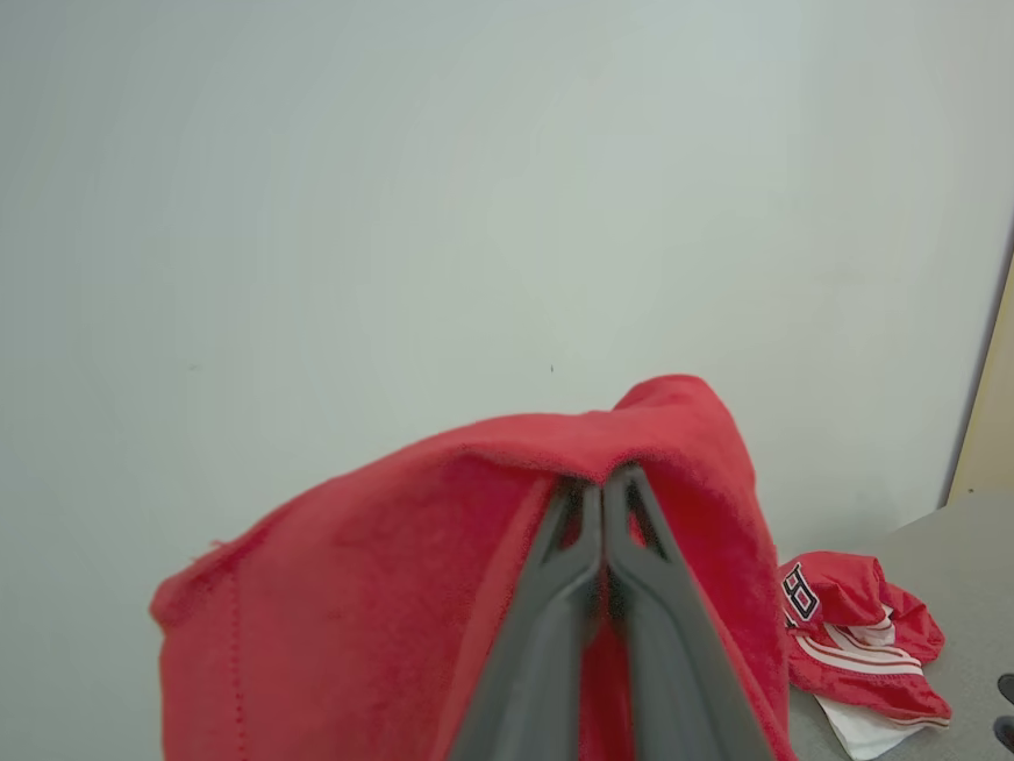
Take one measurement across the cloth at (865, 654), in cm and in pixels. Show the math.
Real span ≈ 18.2 cm
Opposite edges: (855, 555), (876, 756)
Span in the image = sqrt((876 - 855)^2 + (756 - 555)^2) = 202 px
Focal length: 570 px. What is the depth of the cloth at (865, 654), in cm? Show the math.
Depth = focal length * real span / span in the image = 570 * 18.2 / 202 = 51.4 cm
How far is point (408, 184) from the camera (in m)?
0.531
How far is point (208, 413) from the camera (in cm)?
48.0
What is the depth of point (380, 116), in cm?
50.1
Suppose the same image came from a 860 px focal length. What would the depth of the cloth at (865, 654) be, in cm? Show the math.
Depth = focal length * real span / span in the image = 860 * 18.2 / 202 = 77.5 cm
